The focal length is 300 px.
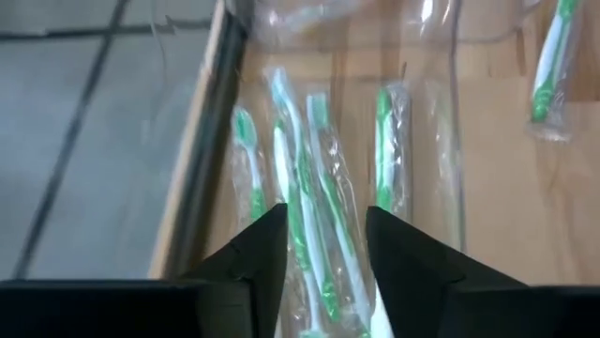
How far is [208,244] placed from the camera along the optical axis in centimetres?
22.3

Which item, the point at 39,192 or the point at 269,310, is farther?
the point at 39,192

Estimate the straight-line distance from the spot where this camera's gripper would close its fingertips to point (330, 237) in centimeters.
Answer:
9.0

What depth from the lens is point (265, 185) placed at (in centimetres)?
22.0

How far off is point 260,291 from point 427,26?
0.257 meters

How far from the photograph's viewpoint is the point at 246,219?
0.707 feet

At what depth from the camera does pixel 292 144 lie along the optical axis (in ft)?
0.722

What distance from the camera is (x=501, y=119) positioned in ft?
0.693

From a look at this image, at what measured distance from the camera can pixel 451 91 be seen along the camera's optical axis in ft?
0.738

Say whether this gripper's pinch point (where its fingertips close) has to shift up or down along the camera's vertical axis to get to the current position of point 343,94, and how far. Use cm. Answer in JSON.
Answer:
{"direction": "up", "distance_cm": 8.0}

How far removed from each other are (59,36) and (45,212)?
1.099 m

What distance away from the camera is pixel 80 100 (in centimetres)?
155.8

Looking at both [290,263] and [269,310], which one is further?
[290,263]

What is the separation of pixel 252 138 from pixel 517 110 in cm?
19.0

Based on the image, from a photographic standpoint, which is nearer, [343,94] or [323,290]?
[323,290]

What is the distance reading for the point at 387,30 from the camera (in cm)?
25.3

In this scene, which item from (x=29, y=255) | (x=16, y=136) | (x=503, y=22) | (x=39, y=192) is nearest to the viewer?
(x=503, y=22)

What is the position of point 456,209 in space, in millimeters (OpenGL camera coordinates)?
(102, -25, -199)

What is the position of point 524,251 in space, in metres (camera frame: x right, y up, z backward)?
(0.136, -0.049, -0.184)

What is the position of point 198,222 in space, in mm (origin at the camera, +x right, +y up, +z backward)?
(-77, -38, -226)

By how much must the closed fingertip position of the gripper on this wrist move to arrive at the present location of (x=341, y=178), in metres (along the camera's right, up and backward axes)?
(0.018, 0.014, -0.106)

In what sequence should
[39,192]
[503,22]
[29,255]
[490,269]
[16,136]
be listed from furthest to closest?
[16,136] > [39,192] > [29,255] > [503,22] > [490,269]

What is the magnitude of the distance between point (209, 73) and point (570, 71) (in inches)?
10.65

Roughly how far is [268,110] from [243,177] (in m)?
0.055

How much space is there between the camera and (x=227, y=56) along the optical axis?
259 mm

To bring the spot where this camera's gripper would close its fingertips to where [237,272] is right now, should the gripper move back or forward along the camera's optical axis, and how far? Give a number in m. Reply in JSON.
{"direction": "back", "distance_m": 0.049}

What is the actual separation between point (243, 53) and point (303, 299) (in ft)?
0.676
